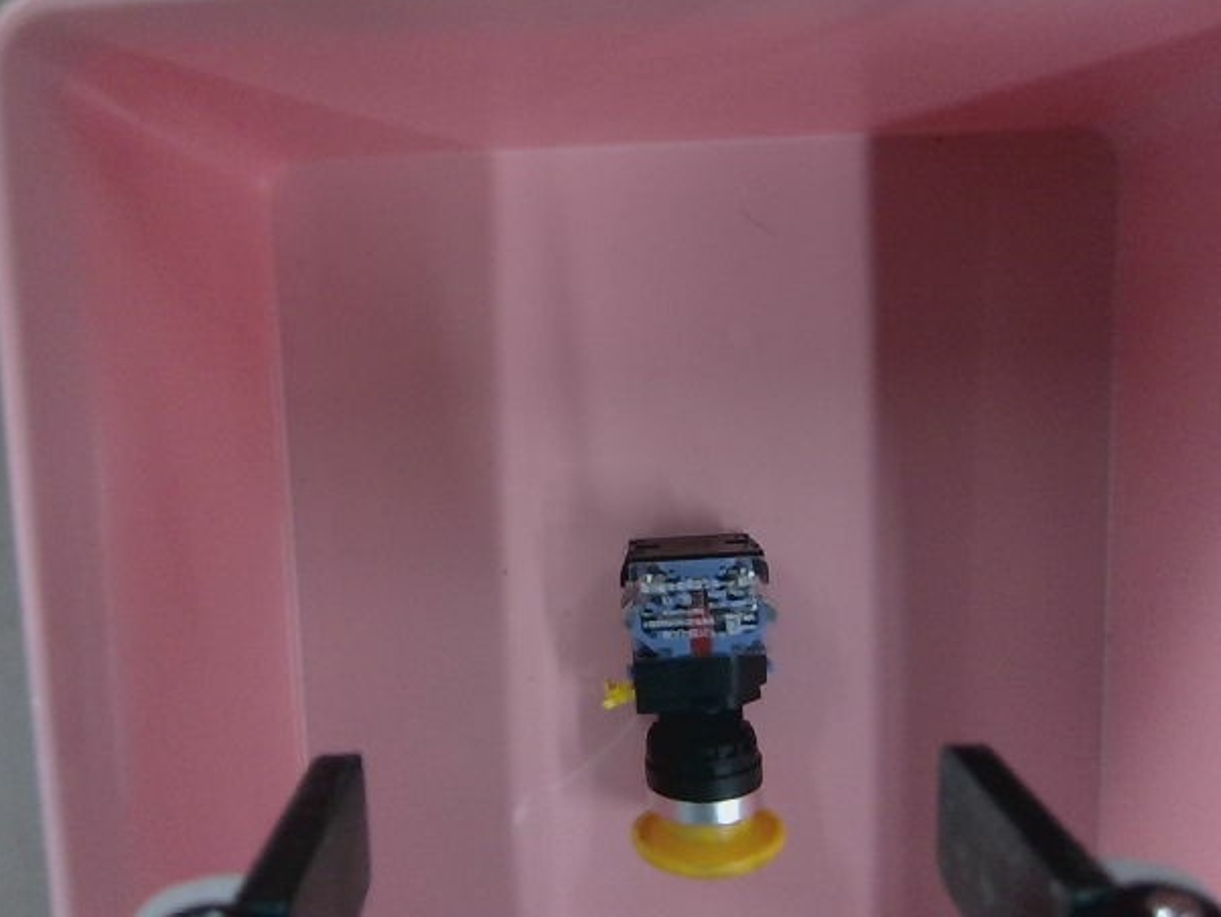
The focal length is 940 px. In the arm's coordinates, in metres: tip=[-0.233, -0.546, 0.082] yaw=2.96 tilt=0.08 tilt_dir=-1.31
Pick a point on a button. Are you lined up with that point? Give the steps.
Button: at (702, 704)
Going straight down, the gripper lands at: (638, 678)
Gap right in the image: about 0.014 m
Gap up in the image: about -0.007 m
Image right, in the arm's axes = (cos(yaw), sin(yaw)) = (cos(2.96), sin(2.96)) = (-0.984, 0.181)
Image up, in the arm's axes = (-sin(yaw), cos(yaw)) = (-0.181, -0.984)
Move = gap right * image right + gap up * image up = 0.014 * (-0.984, 0.181) + (-0.007) * (-0.181, -0.984) = (-0.013, 0.009) m
New position = tip + move = (-0.233, -0.546) + (-0.013, 0.009) = (-0.246, -0.537) m
Length of the move = sqrt((-0.013)^2 + 0.009^2) = 0.016 m
Lined up (within 0.02 m)? 0.016 < 0.02, so yes
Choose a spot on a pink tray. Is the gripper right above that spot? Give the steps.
Pink tray: at (25, 449)
Going straight down, the gripper lands at: (638, 678)
Gap right in the image: about -0.103 m
Gap up in the image: about 0.057 m
Image right, in the arm's axes = (cos(yaw), sin(yaw)) = (cos(2.96), sin(2.96)) = (-0.984, 0.181)
Image up, in the arm's axes = (-sin(yaw), cos(yaw)) = (-0.181, -0.984)
Move = gap right * image right + gap up * image up = -0.103 * (-0.984, 0.181) + 0.057 * (-0.181, -0.984) = (0.091, -0.075) m
New position = tip + move = (-0.233, -0.546) + (0.091, -0.075) = (-0.142, -0.621) m
Length of the move = sqrt(0.091^2 + (-0.075)^2) = 0.118 m
Lined up (within 0.02 m)? 0.118 >= 0.02, so no
